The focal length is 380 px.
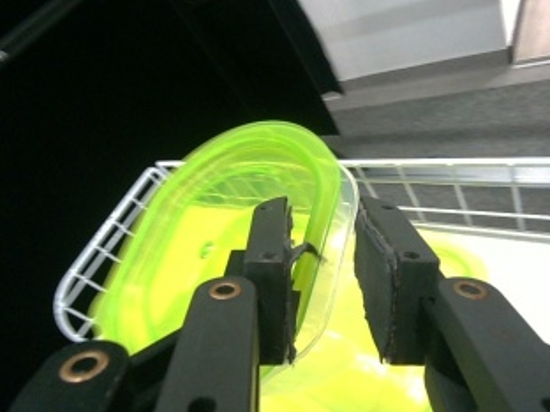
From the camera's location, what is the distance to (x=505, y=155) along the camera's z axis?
47.52 inches

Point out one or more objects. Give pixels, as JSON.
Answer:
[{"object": "basket", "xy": [533, 173]}]

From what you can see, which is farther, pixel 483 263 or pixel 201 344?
pixel 483 263

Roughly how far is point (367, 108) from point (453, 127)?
435 mm

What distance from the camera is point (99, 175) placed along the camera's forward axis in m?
1.10

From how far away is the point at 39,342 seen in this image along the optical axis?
1058 millimetres

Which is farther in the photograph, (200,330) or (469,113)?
(469,113)

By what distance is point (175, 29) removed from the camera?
1192 mm

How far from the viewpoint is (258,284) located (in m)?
0.08

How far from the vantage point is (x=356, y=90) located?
184.8cm

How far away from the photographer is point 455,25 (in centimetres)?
144.8

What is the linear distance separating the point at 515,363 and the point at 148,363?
59mm

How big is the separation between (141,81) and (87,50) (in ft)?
0.53

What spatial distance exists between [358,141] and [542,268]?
148.0 cm

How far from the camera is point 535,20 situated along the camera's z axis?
4.965 ft

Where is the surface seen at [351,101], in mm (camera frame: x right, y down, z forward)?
(367, -501, 1816)

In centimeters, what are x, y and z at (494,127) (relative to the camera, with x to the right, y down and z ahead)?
(76.4, -27.3, 129.7)

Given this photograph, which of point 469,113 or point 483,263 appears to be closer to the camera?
point 483,263
